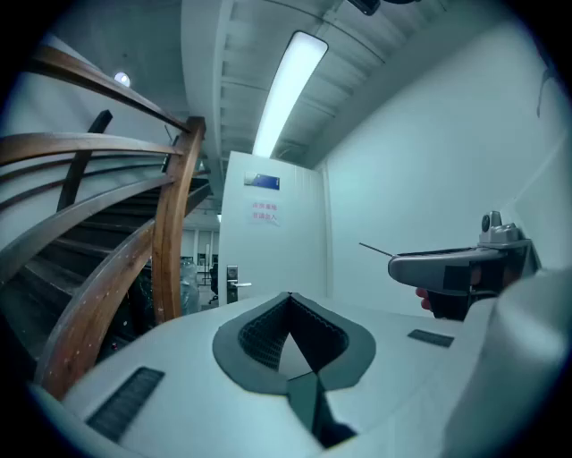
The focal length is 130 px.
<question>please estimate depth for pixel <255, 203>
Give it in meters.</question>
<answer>0.958</answer>
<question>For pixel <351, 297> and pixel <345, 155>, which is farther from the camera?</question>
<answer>pixel <345, 155></answer>
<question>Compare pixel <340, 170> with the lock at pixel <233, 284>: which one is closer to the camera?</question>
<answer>lock at pixel <233, 284></answer>
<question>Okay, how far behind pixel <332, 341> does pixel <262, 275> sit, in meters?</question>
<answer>0.845</answer>
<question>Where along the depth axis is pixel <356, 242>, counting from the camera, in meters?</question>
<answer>0.892</answer>
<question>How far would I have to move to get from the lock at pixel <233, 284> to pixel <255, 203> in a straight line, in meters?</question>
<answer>0.582</answer>
